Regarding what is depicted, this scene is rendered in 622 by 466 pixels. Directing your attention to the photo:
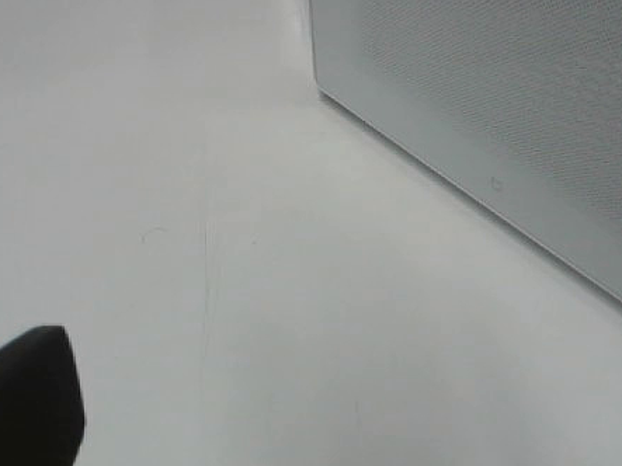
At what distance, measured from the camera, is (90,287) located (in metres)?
0.444

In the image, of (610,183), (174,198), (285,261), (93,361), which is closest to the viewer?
(610,183)

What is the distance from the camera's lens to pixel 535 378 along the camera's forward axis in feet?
1.259

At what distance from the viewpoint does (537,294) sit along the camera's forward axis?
416mm

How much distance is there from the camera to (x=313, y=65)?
1.711 ft

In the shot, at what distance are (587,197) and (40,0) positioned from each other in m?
0.522

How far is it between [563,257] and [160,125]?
12.07 inches

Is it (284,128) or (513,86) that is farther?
(284,128)

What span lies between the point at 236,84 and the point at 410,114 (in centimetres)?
16.5

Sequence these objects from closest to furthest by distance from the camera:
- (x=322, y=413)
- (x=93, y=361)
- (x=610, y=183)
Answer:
1. (x=610, y=183)
2. (x=322, y=413)
3. (x=93, y=361)

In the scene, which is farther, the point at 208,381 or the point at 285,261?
the point at 285,261

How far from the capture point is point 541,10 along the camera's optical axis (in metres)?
0.320

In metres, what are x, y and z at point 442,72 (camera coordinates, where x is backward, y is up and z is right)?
(-0.404, 0.096, 0.079)

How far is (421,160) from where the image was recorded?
48.0cm

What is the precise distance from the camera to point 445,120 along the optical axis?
43.0 centimetres

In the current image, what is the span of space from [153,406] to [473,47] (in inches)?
10.34

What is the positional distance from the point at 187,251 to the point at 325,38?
17.8 cm

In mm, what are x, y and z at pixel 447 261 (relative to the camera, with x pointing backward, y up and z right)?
(-436, -18, 86)

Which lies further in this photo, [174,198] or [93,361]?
[174,198]

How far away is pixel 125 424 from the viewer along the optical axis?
387mm

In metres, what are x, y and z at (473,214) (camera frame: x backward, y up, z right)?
(-0.458, 0.013, 0.109)

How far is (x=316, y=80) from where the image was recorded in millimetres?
532

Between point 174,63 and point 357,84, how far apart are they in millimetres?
173
